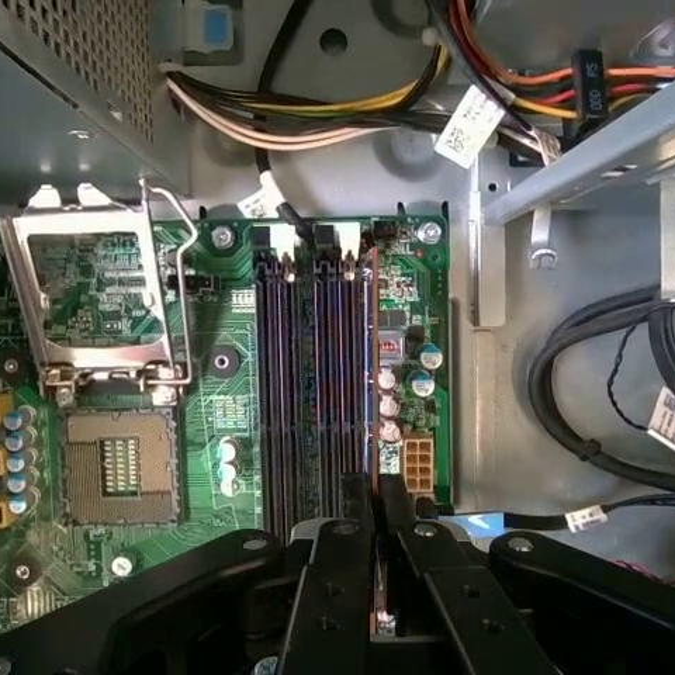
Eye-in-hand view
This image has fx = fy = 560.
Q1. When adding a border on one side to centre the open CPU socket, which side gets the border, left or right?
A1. left

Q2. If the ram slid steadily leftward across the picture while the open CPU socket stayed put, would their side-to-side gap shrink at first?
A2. yes

